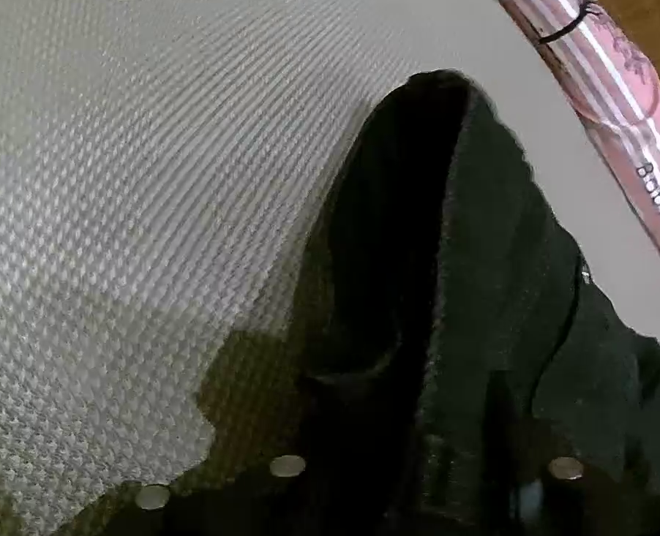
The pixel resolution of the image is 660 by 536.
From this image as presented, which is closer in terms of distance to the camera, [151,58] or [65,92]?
[65,92]

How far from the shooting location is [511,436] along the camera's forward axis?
0.08 m

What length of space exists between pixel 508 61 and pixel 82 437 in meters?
0.37

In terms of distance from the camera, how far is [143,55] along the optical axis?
11.5 cm

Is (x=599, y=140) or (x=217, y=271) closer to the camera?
(x=217, y=271)

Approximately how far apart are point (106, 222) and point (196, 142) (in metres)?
0.04

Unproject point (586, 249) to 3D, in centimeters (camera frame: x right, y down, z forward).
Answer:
(18.3, -1.3, 28.7)

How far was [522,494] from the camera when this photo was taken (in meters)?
0.07

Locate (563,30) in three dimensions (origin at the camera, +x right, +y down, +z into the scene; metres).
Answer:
(0.223, -0.243, 0.361)

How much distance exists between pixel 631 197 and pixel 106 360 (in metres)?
0.57

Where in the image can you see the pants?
(459, 295)

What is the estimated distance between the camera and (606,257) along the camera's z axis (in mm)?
320

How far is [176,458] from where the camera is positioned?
88 mm

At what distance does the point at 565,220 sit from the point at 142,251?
0.27 m

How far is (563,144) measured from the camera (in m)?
0.34

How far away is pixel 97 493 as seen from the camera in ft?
0.24

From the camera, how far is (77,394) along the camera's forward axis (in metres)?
0.08

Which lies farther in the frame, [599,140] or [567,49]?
[599,140]
